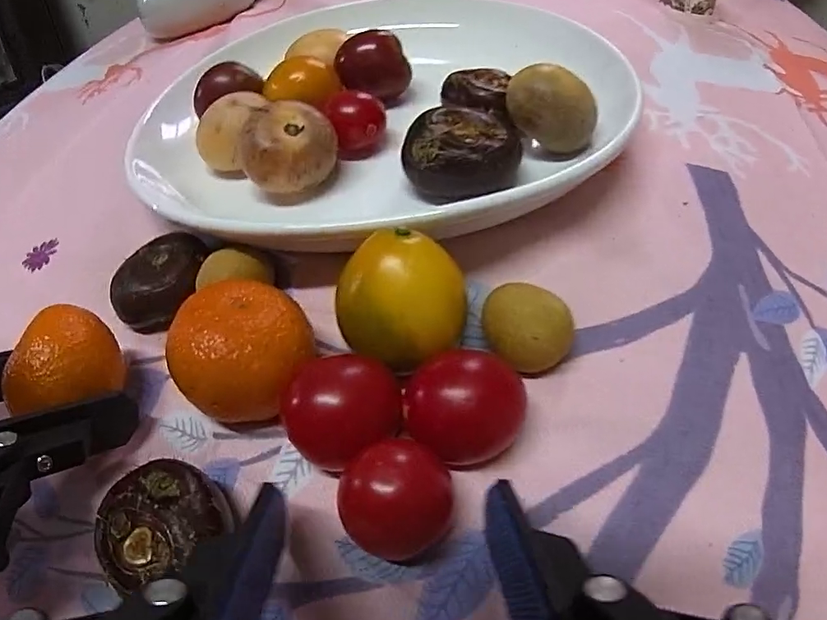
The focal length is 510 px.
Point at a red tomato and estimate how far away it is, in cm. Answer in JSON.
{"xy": [395, 500], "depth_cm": 10.9}
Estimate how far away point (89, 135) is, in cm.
30.7
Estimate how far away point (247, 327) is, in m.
0.134
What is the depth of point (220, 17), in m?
0.421
